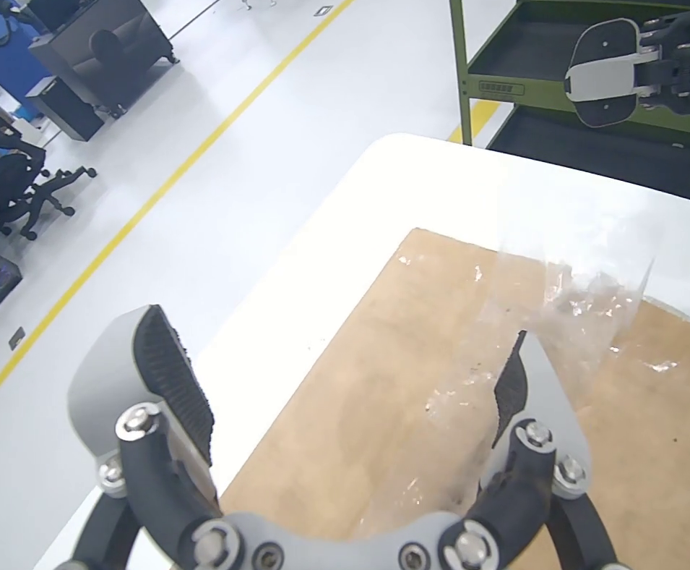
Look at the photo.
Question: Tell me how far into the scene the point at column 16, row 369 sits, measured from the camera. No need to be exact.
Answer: 166 cm

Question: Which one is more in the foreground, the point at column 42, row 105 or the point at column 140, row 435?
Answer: the point at column 140, row 435

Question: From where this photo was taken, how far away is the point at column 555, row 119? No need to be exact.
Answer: 113 cm

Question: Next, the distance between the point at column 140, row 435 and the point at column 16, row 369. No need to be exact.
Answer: 233 cm

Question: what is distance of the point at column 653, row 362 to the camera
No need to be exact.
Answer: 17 cm

